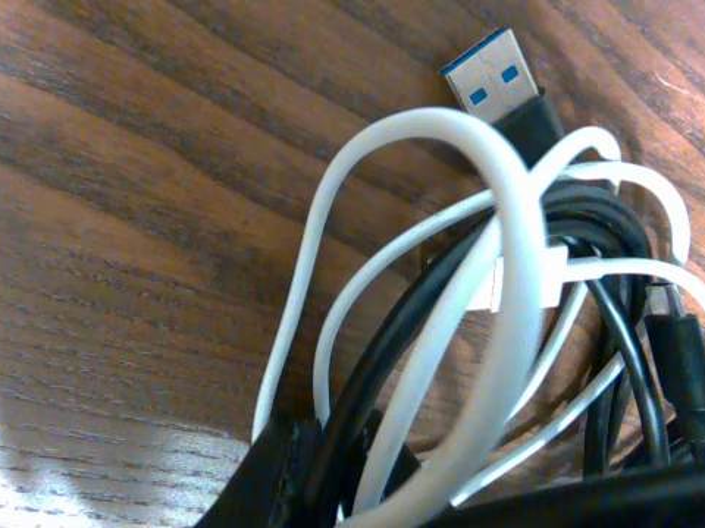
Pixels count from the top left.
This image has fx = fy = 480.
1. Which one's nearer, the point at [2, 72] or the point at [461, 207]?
The point at [2, 72]
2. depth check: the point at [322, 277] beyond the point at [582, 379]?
No
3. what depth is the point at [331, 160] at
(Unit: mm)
81 mm
